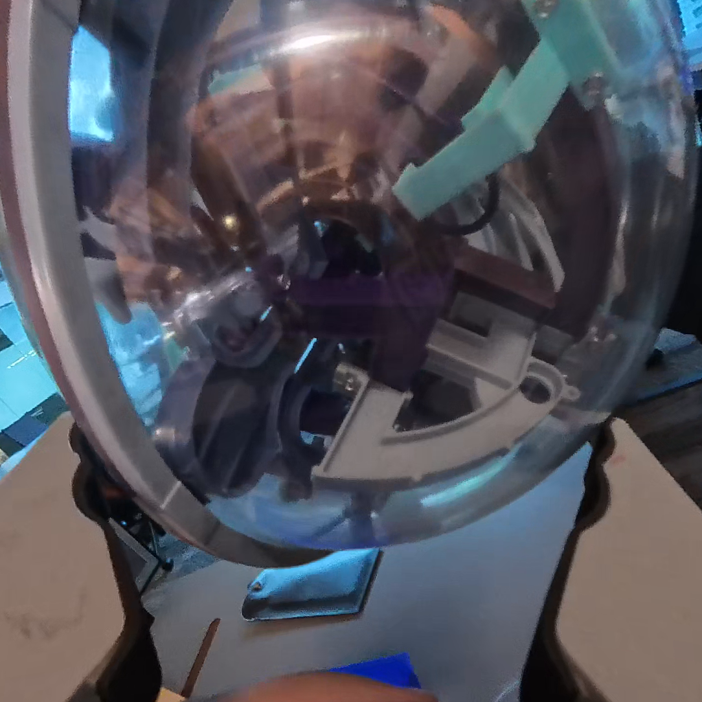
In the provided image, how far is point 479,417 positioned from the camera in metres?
0.100

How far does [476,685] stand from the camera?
0.429 meters

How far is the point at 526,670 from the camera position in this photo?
0.223 feet

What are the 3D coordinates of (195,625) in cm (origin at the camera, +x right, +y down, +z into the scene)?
(-24.7, 44.4, 75.5)

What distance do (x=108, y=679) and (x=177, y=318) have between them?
0.178ft

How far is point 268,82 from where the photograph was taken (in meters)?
0.094

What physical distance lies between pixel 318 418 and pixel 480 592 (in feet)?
1.704

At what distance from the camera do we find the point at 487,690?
41.8 centimetres

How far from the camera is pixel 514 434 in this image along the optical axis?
10.3 cm

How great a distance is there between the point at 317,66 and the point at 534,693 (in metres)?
0.103

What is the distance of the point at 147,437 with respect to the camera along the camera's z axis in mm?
86

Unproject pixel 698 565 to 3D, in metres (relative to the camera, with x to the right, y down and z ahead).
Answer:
(0.054, 0.034, 0.076)

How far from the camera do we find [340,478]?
0.096 m

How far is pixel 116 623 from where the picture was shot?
65mm

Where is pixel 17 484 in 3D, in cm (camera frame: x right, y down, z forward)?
(-6.2, 2.6, 9.3)
